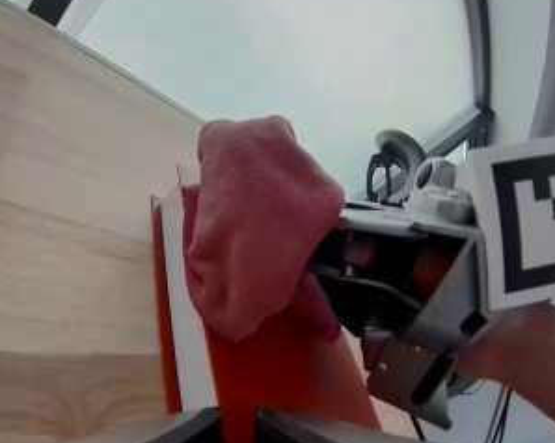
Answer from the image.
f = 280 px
Q: What's nearer the camera in this picture, the spot at pixel (x=213, y=308) or the thin red cover near (x=295, y=376)?
A) the thin red cover near (x=295, y=376) B) the spot at pixel (x=213, y=308)
A: B)
Q: In three-dimensional space, how far apart are the spot at pixel (x=43, y=175) and the thin red cover near (x=295, y=376)?
A) 0.86 m B) 0.40 m C) 0.19 m
A: C)
Q: Which is closer: the spot at pixel (x=135, y=86), the spot at pixel (x=0, y=309)?
A) the spot at pixel (x=135, y=86) B) the spot at pixel (x=0, y=309)
A: B)
